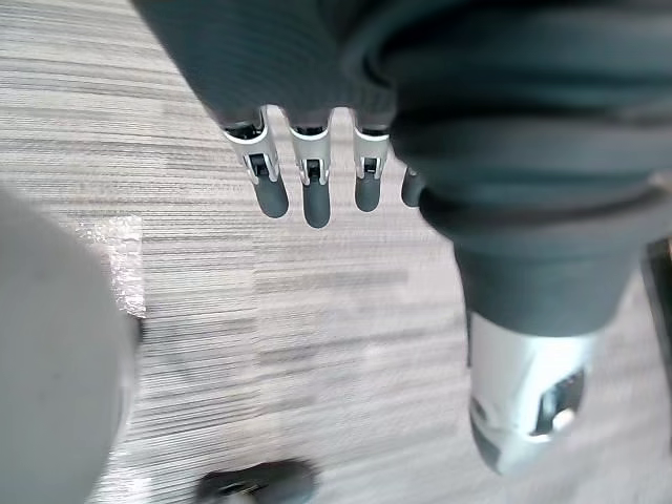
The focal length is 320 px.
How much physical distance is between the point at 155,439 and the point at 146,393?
0.223 feet

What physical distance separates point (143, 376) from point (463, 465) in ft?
1.967

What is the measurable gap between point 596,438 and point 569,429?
95 millimetres

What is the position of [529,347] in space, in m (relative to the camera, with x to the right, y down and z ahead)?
(0.034, 0.016, 0.059)

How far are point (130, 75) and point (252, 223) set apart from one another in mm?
319

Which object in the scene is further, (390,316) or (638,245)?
(390,316)

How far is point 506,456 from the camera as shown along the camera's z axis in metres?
0.073

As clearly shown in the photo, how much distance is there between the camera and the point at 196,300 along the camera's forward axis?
0.507 metres

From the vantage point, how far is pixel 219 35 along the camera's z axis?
6.2 cm

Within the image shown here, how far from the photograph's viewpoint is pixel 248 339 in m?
0.523

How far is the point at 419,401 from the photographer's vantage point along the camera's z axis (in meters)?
0.616

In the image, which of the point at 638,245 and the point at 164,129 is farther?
the point at 164,129

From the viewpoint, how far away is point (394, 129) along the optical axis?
6.1 centimetres

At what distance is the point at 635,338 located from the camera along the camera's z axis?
0.868m

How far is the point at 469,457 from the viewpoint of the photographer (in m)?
0.633

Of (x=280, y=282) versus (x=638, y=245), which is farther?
(x=280, y=282)

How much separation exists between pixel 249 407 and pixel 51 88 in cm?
59.4

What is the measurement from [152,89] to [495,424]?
67.9 cm

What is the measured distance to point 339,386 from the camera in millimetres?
566

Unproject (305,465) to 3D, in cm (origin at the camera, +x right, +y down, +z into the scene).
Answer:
(-6.8, 33.7, 52.7)

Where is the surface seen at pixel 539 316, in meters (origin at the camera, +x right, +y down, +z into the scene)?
(0.034, 0.009, 0.056)
